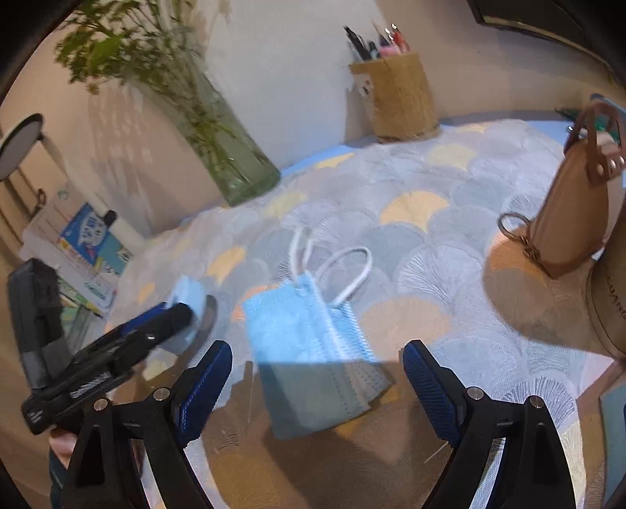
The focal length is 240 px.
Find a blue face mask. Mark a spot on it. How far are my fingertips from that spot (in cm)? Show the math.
Where the fingertips would meet: at (317, 344), depth ~ 12.9 cm
Blue face mask: at (322, 377), depth ~ 12.0 cm
Forward = object depth - fingertip depth = 12.0 - 12.9 = -0.9 cm
Right of the fingertips ~ 0.3 cm
Down from the fingertips ~ 1.6 cm
Distance = sqrt(forward**2 + right**2 + down**2) = sqrt((-0.9)**2 + 0.3**2 + 1.6**2) = 1.9 cm
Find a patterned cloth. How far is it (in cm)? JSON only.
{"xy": [448, 283], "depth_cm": 12.8}
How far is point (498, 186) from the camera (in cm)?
15.0
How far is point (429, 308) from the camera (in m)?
0.126
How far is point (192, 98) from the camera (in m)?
0.219
